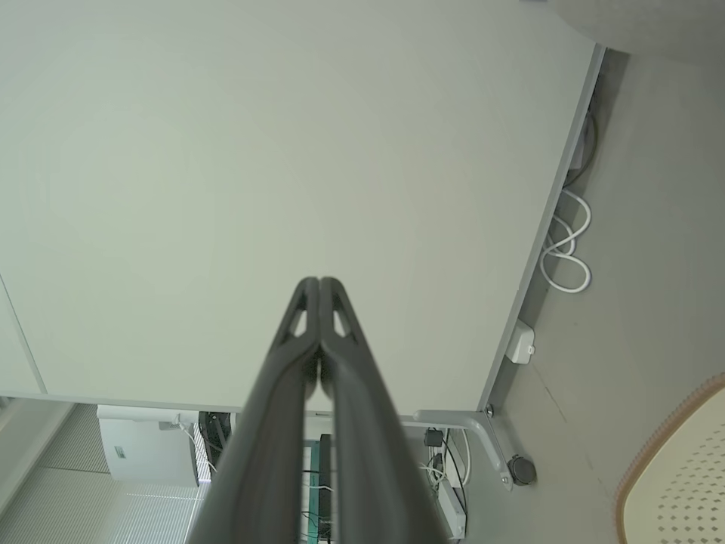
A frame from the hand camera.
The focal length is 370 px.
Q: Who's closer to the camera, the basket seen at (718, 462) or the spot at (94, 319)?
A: the basket seen at (718, 462)
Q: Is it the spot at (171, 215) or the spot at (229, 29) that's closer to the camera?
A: the spot at (229, 29)
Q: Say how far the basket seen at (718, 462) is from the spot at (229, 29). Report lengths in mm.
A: 859 millimeters
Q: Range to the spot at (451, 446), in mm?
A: 1423 millimeters
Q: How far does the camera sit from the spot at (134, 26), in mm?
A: 539 millimeters
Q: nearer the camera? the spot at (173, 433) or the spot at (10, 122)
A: the spot at (10, 122)
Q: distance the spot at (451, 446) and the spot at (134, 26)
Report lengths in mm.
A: 1536 millimeters
